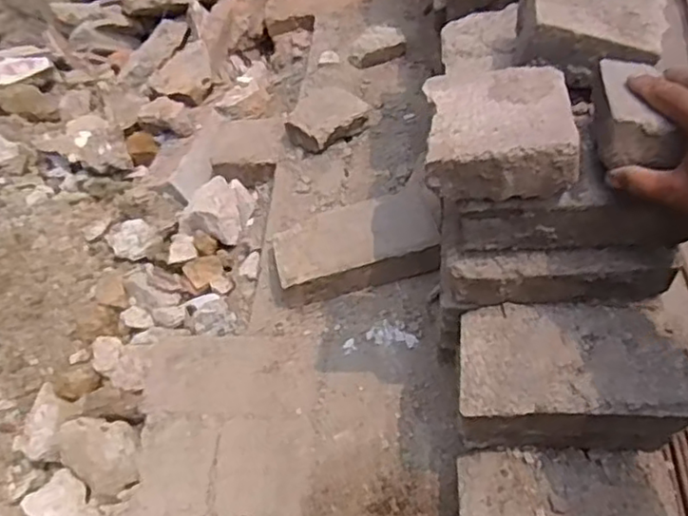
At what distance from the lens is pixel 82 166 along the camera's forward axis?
3.861ft

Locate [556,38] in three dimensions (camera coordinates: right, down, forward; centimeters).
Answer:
(18.4, -19.1, 54.3)

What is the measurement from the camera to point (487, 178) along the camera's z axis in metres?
0.490

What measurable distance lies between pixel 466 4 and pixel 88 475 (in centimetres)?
73.7

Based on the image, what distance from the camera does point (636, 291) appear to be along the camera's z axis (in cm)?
56.9

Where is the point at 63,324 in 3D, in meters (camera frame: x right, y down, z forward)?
(-0.381, 0.092, 0.956)

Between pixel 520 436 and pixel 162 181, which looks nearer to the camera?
pixel 520 436

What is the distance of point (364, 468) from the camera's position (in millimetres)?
719

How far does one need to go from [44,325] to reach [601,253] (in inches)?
30.16

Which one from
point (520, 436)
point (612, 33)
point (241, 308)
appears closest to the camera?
point (612, 33)

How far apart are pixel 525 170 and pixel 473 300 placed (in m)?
0.170

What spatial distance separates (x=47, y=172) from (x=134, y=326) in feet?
1.333

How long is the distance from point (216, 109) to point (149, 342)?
475 millimetres

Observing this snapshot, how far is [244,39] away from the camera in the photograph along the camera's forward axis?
1352 mm

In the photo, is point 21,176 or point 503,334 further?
point 21,176

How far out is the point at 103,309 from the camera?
0.963 meters

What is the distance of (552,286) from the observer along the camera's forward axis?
22.93 inches

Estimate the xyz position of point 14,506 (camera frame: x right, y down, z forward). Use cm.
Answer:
(-39.7, 30.3, 85.9)

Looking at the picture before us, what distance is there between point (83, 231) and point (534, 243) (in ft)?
2.484

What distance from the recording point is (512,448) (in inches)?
25.02

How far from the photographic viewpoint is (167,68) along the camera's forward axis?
129.3cm

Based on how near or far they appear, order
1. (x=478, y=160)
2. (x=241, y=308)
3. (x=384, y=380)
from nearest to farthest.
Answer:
1. (x=478, y=160)
2. (x=384, y=380)
3. (x=241, y=308)

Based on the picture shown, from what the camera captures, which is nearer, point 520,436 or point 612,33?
point 612,33
